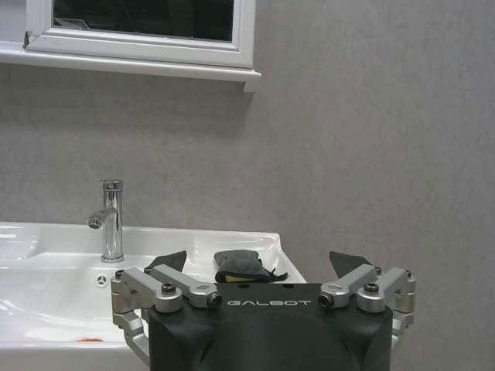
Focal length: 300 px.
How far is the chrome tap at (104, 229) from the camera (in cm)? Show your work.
Physical size ≈ 18.8 cm
Edge pixels: (104, 181), (105, 262)
Size in the image = √((105 − 104)² + (262 − 181)²) = 81 px
Depth = focal length × physical size / size in the image = 300 × 18.8 / 81 = 69.6 cm
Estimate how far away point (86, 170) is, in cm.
73.9
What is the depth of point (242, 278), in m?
0.577
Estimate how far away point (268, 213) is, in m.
0.782
